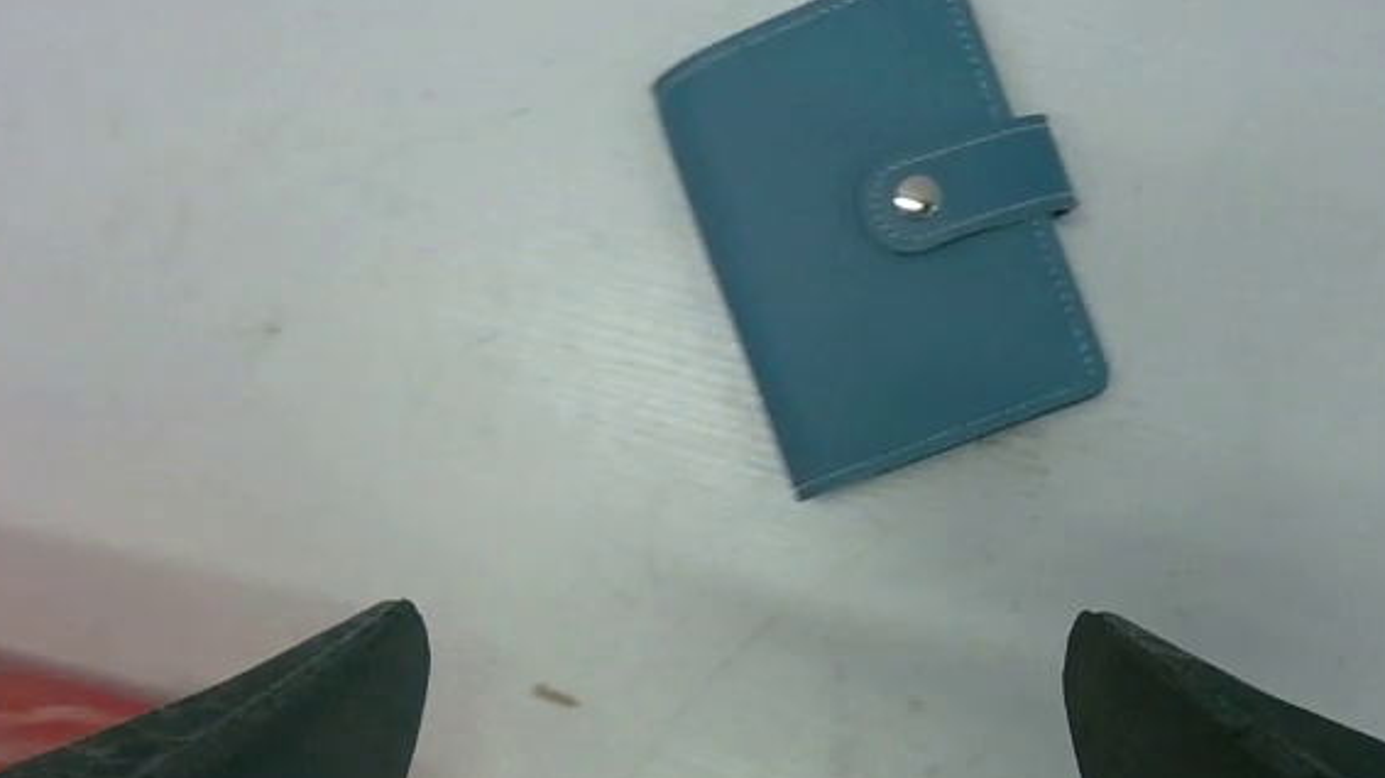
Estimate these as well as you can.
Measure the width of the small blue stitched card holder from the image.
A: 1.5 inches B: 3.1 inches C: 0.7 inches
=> B: 3.1 inches
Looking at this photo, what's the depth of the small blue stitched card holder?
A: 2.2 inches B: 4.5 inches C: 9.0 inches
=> C: 9.0 inches
